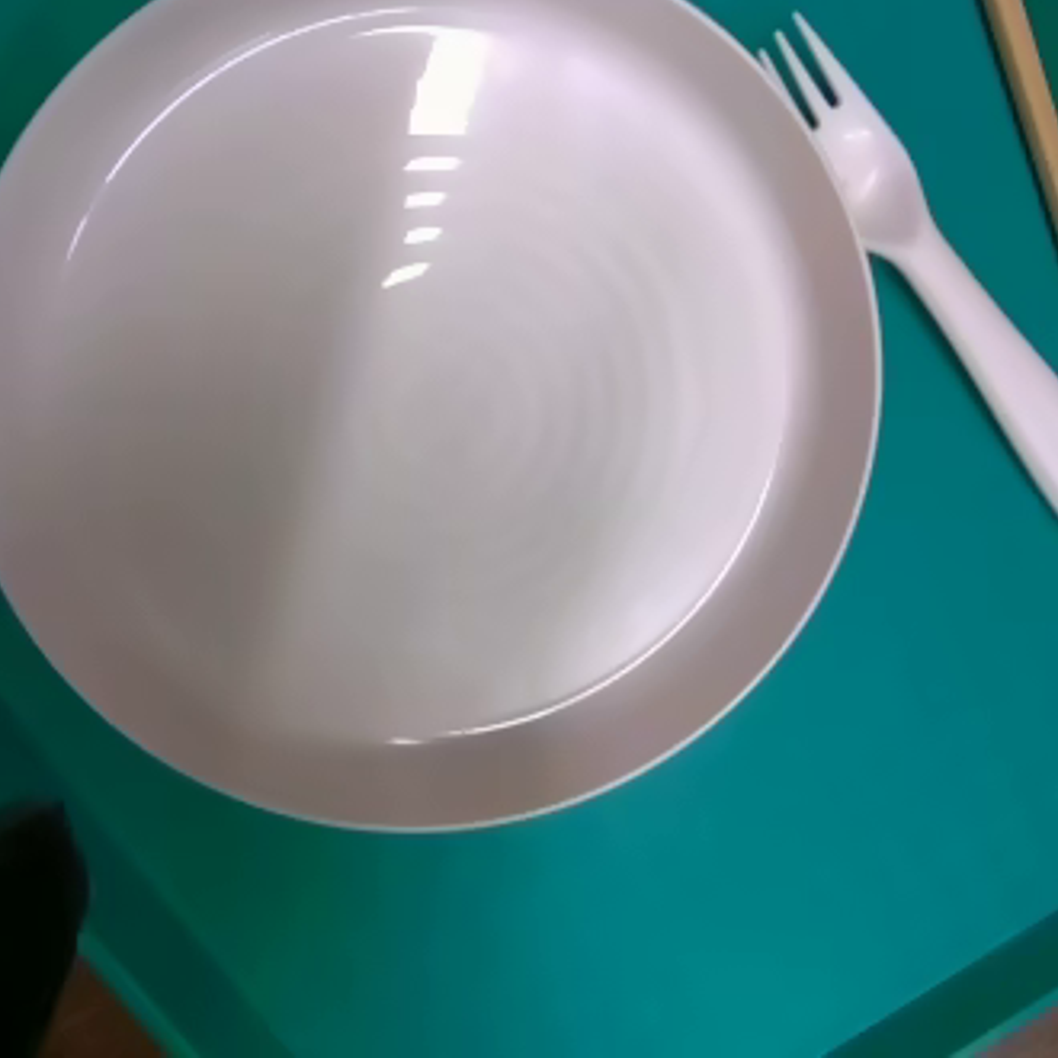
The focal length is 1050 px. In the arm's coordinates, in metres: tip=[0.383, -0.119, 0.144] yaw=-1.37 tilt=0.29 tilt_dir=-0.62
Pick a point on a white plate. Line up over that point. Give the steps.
White plate: pixel (418, 341)
Going straight down, the gripper lands at: (436, 474)
Offset right in the image ≈ -0.003 m
Offset up in the image ≈ 0.029 m
Image right, in the arm's axes = (cos(yaw), sin(yaw)) = (cos(-1.37), sin(-1.37)) = (0.199, -0.980)
Image up, in the arm's axes = (-sin(yaw), cos(yaw)) = (0.980, 0.199)
Move = offset right × image right + offset up × image up = -0.003 × (0.199, -0.980) + 0.029 × (0.980, 0.199) = (0.028, 0.009) m
Goal = tip + move = (0.383, -0.119) + (0.028, 0.009) = (0.411, -0.110) m
Length of the move = √(0.028² + 0.009²) = 0.029 m
Lined up already (within 0.02 m)? 0.029 ≥ 0.02, so no
